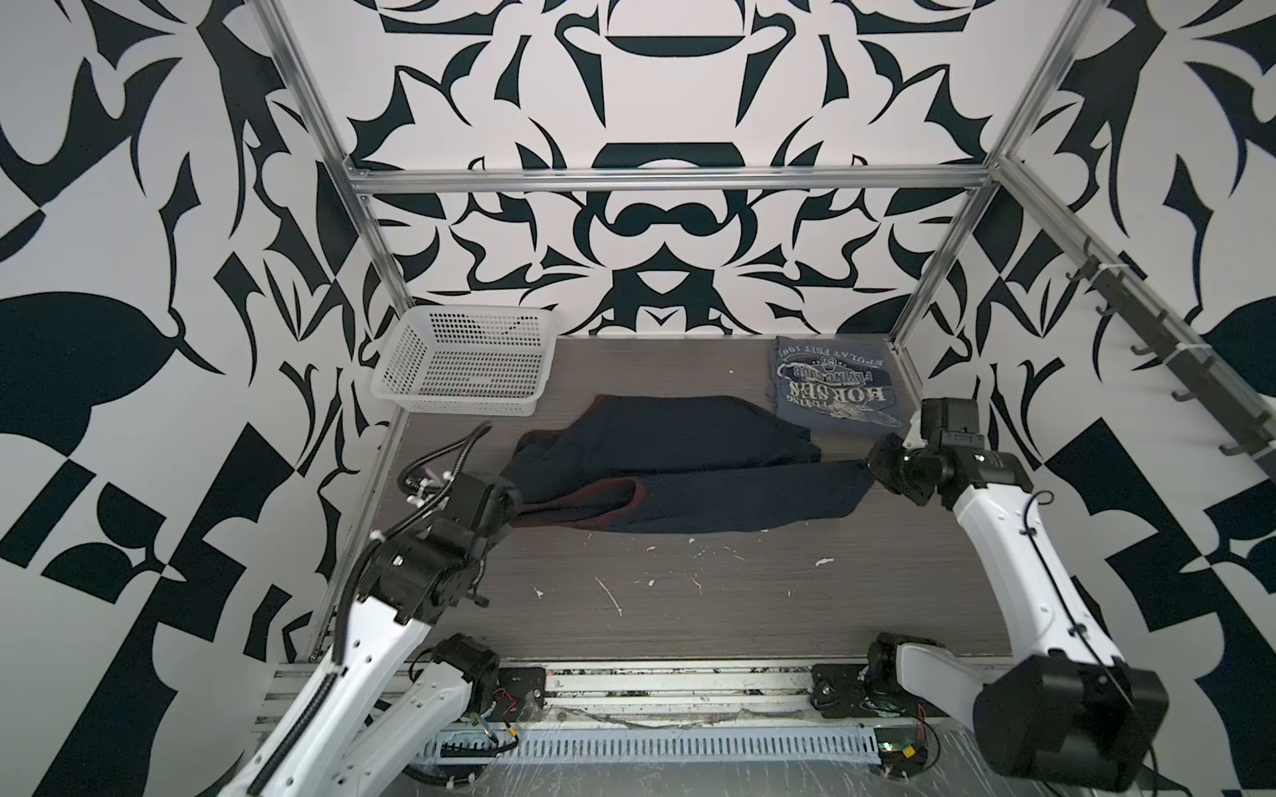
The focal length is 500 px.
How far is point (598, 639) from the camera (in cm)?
80.7
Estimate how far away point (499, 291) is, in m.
1.173
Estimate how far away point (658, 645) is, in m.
0.800
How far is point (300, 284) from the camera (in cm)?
84.7
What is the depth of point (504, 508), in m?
0.567
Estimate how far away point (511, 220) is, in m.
1.062
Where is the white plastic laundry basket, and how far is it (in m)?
(451, 358), 1.188 m
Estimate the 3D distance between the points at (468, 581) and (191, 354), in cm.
47.0
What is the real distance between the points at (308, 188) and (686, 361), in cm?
87.3
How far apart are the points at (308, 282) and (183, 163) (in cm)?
25.7
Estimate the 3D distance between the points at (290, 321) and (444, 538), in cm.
55.0
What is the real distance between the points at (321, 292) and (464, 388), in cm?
33.4
